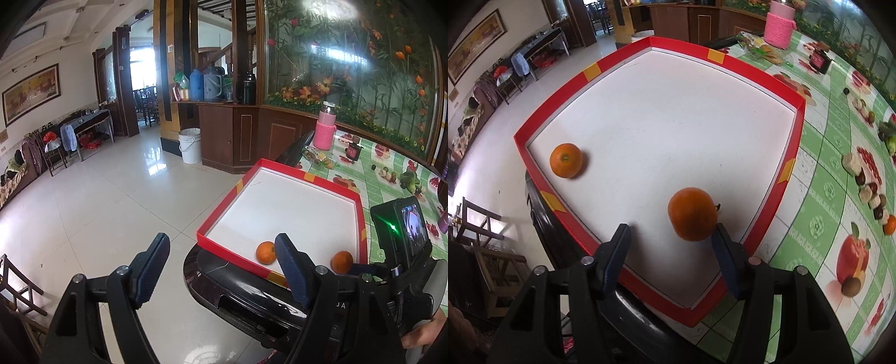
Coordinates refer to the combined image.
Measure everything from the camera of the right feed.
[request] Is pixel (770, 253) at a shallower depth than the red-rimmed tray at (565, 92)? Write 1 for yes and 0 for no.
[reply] 1
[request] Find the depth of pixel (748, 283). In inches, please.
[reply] about 2.4 inches
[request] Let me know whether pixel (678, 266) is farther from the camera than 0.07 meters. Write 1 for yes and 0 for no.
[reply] 1
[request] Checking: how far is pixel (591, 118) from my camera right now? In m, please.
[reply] about 0.169 meters
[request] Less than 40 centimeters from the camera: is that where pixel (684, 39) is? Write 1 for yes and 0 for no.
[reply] 0
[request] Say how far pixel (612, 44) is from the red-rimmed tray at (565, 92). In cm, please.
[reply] about 302.1 centimeters
